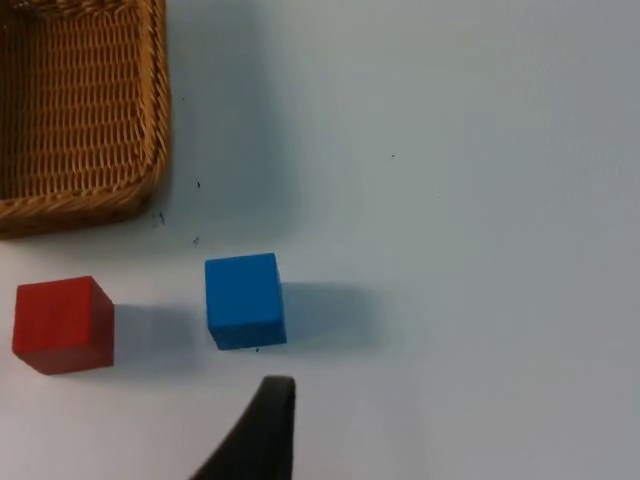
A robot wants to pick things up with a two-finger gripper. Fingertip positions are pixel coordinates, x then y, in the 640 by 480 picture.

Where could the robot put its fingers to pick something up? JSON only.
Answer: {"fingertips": [[197, 312], [297, 300]]}

